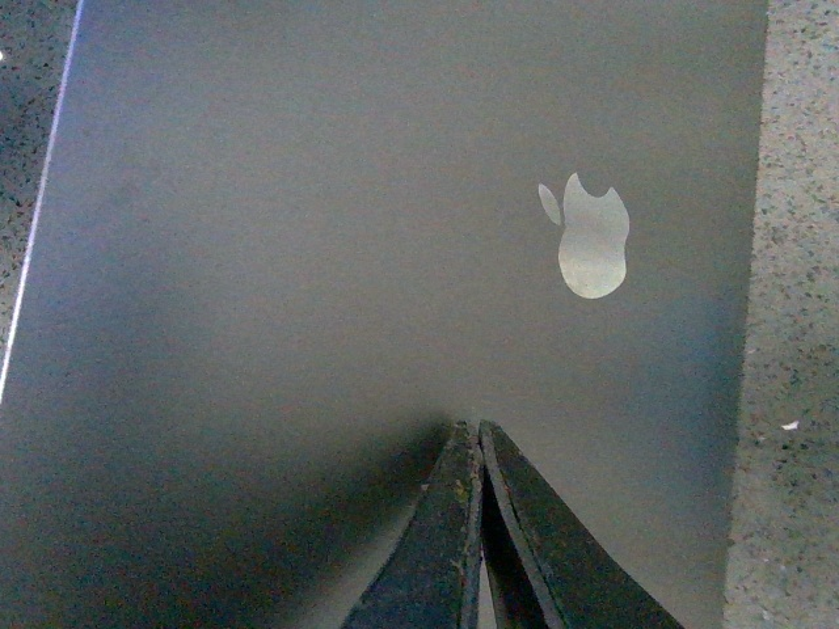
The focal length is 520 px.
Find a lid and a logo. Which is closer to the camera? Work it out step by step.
Lid: at (329, 236), depth ≈ 9.0 cm
Logo: at (593, 236), depth ≈ 13.6 cm
Compare the depths: 9.0 < 13.6
Answer: lid
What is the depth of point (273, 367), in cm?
8.4
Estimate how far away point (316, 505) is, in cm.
8.7
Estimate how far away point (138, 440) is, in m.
0.072
